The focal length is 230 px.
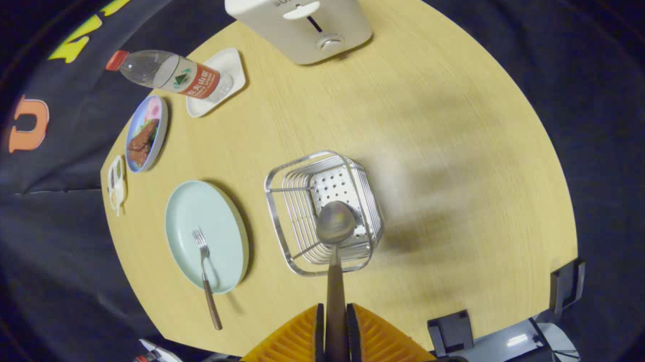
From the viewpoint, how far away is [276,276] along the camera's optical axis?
0.29 meters

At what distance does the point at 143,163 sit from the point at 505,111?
63.5cm

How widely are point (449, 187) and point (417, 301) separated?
15.5cm

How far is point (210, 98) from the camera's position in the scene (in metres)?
0.32

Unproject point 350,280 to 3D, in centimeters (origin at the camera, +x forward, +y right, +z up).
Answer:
(24.9, 3.2, -13.5)

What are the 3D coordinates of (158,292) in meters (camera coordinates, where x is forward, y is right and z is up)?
(0.420, -0.444, -0.312)

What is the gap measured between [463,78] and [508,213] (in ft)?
0.63

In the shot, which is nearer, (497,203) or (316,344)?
(316,344)

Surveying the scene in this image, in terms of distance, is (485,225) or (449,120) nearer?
(485,225)

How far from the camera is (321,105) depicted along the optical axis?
0.28 m

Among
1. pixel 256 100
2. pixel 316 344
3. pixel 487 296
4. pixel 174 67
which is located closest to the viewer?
pixel 316 344

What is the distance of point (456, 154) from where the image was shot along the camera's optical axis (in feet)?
0.71

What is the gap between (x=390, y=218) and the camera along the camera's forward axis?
0.778 ft

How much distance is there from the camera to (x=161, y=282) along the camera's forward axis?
40.7 centimetres

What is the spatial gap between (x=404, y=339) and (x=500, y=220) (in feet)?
0.65

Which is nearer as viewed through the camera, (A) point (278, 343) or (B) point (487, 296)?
(A) point (278, 343)

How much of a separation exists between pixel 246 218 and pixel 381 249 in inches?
7.30

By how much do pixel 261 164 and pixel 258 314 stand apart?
0.873 ft

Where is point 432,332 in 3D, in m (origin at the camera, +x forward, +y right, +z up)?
(0.195, 0.131, -0.206)

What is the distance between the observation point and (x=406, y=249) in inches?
8.98

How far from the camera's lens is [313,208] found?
26.8 cm

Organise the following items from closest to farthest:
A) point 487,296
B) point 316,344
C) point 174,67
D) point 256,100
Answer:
point 316,344, point 487,296, point 174,67, point 256,100

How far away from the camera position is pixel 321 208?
0.856ft
